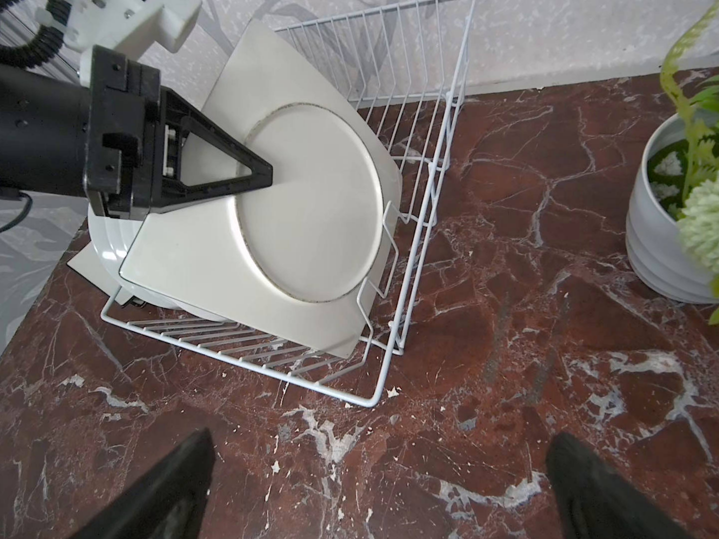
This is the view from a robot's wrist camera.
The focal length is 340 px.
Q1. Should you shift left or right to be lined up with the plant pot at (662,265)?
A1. right

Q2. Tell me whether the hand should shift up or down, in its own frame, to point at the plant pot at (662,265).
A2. down

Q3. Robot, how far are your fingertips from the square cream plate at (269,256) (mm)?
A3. approx. 181 mm

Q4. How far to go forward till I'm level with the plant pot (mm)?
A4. approx. 166 mm

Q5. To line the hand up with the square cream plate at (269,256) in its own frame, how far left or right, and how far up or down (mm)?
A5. left 76 mm / down 27 mm

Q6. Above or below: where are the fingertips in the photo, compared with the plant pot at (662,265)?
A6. below

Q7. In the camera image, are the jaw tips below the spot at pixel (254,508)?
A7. no

